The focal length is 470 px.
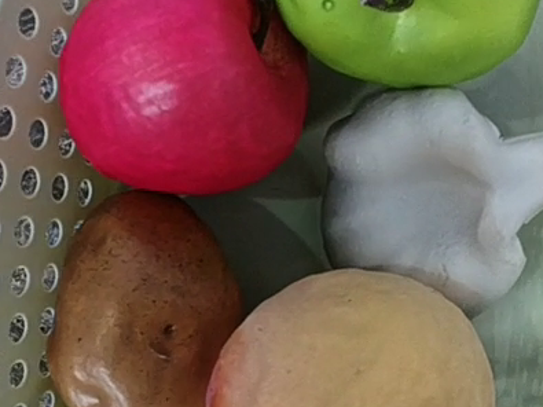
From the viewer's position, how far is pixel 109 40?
0.11 metres

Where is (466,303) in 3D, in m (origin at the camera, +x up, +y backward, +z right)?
(-0.031, -0.137, 0.061)

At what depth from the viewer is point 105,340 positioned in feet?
0.39

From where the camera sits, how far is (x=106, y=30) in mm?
108

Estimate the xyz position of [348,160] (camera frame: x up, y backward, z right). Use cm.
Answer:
(1.3, -14.1, 2.3)

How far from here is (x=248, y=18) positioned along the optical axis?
115 millimetres

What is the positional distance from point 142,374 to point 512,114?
6.15 inches

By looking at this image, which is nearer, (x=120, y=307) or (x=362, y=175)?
(x=120, y=307)

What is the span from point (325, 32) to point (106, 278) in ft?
0.28

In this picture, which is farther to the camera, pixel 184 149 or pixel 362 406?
pixel 184 149

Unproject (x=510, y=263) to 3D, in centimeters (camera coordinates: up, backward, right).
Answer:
(-1.7, -12.9, 7.2)

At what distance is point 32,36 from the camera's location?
0.393ft

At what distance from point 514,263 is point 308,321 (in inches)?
2.69

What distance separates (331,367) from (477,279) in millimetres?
62

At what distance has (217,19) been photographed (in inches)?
4.22

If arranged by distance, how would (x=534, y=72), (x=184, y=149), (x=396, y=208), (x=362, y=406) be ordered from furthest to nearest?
1. (x=534, y=72)
2. (x=396, y=208)
3. (x=184, y=149)
4. (x=362, y=406)

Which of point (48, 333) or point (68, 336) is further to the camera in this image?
point (48, 333)

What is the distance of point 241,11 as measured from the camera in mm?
112

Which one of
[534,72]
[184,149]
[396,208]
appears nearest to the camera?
[184,149]

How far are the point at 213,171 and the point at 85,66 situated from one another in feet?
0.14

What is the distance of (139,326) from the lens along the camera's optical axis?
120 millimetres

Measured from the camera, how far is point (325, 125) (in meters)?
0.17

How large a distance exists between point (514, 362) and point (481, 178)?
80 millimetres
